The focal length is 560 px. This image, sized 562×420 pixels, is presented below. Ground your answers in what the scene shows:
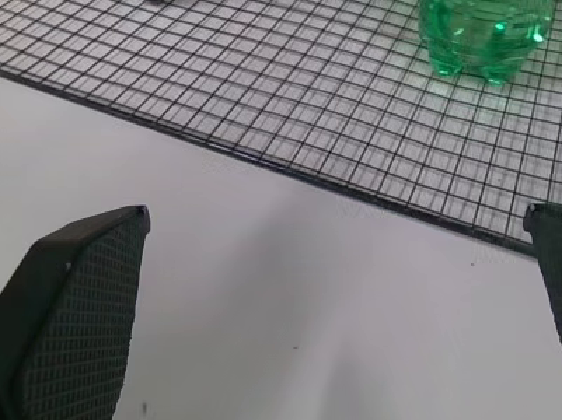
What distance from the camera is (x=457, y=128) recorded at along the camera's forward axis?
252 millimetres

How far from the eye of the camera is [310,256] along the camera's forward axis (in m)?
0.20

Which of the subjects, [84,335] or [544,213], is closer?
[84,335]

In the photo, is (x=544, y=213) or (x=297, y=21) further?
(x=297, y=21)

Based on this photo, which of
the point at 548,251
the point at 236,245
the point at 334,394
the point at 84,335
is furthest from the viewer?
the point at 236,245

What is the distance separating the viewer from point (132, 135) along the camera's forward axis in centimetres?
23.9

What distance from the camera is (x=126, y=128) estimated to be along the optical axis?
0.795 feet

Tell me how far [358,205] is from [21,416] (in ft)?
0.56

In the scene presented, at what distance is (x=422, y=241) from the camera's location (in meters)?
0.21

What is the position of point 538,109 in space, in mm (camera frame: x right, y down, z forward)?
(124, -48, 262)

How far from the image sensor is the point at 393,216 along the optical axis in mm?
214

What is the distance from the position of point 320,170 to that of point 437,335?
0.275ft

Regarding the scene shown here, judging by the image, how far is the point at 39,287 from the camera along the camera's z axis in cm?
6.8

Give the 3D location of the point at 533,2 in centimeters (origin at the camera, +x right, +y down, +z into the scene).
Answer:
(11.7, -9.7, 25.1)

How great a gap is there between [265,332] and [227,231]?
44 mm

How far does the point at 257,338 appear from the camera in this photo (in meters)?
0.18

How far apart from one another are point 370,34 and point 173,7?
112 millimetres

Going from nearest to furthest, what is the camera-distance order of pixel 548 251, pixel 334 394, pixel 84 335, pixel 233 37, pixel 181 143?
pixel 84 335 → pixel 548 251 → pixel 334 394 → pixel 181 143 → pixel 233 37

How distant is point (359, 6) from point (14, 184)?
214 millimetres

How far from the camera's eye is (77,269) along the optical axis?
0.07 m

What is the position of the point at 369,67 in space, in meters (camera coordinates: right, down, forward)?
(0.045, -0.073, 0.280)

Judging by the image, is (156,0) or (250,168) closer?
(250,168)

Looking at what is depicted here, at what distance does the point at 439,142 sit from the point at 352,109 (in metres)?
0.04
